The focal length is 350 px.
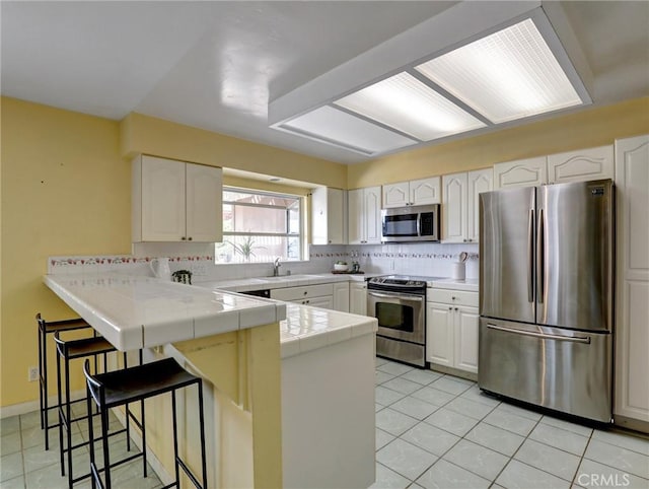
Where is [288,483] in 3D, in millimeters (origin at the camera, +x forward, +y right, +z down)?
(1357, -141, 938)

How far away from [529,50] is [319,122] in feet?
4.61

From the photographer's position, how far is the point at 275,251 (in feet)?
15.5

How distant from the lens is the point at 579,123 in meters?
3.01

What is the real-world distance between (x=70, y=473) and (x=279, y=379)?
1321 mm

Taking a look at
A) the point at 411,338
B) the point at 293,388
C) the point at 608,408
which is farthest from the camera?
the point at 411,338

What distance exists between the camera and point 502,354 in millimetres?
2928

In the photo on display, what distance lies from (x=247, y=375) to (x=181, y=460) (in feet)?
3.09

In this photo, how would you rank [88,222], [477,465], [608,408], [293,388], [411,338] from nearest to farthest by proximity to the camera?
[293,388] → [477,465] → [608,408] → [88,222] → [411,338]

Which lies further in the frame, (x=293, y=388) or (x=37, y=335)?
(x=37, y=335)

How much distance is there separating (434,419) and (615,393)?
128 cm

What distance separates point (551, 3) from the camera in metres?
1.50

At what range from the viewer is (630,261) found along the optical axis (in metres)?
2.44

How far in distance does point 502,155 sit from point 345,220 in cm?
219

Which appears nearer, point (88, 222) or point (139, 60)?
point (139, 60)

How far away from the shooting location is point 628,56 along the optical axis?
86.0 inches

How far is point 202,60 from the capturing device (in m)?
2.18

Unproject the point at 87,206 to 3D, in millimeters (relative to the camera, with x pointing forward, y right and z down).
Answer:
(3047, -2088, -335)

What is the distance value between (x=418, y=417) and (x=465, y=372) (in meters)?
1.04

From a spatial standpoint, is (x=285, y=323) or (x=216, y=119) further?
(x=216, y=119)

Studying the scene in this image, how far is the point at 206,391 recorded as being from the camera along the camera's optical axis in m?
1.50

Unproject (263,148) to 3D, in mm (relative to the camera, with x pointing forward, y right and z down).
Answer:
(4023, -714, -1116)

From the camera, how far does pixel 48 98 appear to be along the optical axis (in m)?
2.74
